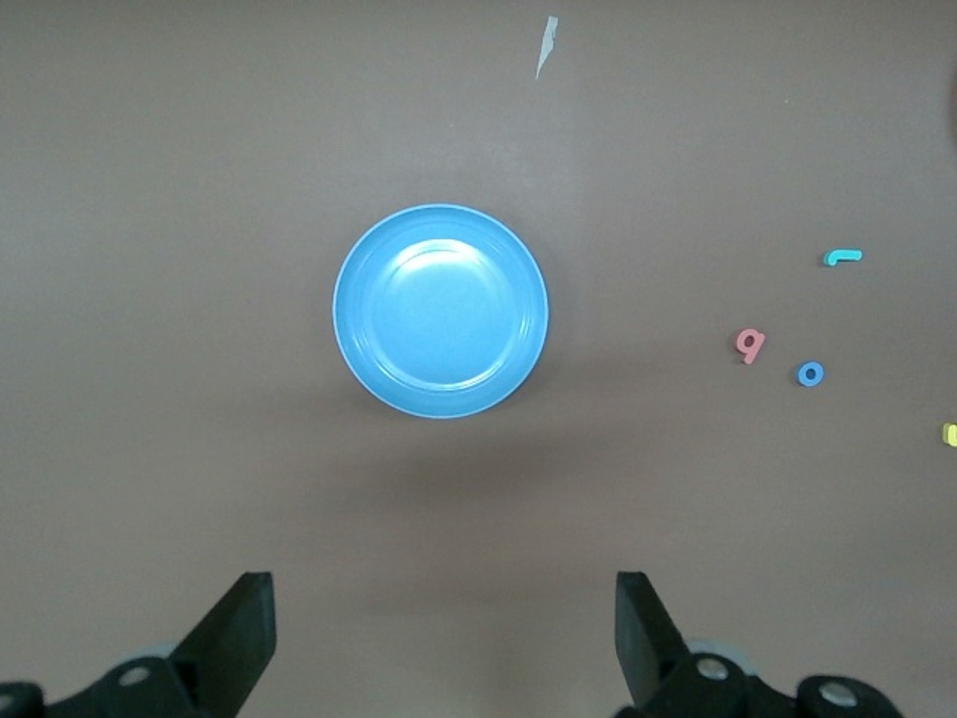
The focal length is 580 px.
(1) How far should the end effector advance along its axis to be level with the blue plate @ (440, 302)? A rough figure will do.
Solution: 39 centimeters
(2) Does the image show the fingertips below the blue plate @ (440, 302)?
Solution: yes
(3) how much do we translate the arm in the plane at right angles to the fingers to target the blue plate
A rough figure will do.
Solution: left by 3 centimeters and up by 9 centimeters
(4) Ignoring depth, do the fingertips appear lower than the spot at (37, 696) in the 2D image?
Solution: no
